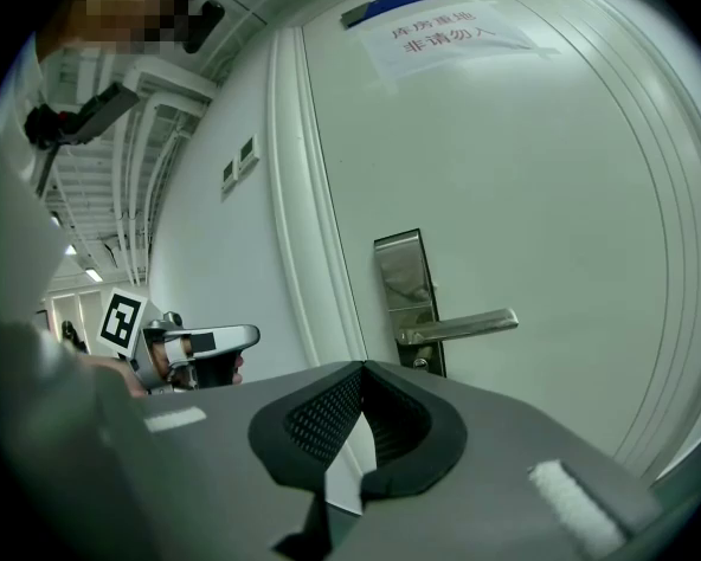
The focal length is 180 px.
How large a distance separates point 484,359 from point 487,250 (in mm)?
149

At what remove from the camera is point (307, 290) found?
1.025 feet

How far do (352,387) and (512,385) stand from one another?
0.26 metres

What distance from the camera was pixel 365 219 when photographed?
0.857ft

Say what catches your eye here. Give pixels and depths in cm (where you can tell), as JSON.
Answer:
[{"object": "lock plate", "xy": [407, 284], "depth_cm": 23.3}, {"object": "lever handle", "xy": [461, 326]}]

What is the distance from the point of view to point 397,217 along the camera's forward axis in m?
0.24

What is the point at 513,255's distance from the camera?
166 millimetres

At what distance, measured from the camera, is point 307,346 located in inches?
12.62

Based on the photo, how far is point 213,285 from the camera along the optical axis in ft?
1.93

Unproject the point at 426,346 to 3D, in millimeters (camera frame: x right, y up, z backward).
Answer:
(108, -95, -234)

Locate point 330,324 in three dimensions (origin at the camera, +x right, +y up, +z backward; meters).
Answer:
(-0.034, -0.077, -0.306)

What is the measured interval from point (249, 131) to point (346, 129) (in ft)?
1.17

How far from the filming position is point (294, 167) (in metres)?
0.30

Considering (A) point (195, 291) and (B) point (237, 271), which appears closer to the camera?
(B) point (237, 271)

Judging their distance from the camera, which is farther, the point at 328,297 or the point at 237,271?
the point at 237,271

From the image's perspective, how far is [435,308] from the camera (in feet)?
0.73

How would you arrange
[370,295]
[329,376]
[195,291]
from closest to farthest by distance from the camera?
[329,376], [370,295], [195,291]

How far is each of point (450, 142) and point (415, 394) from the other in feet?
0.92
